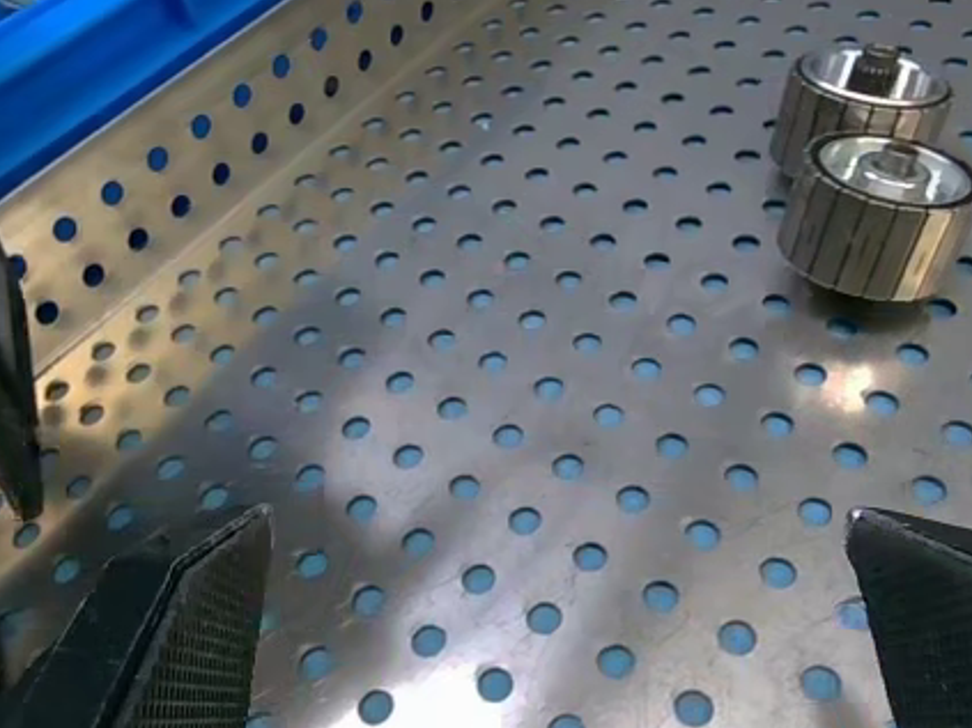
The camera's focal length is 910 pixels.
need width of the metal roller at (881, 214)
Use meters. It's about 0.034 m across.
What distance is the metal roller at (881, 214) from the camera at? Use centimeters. The metal roller at (881, 214) sits about 17.1 cm away.
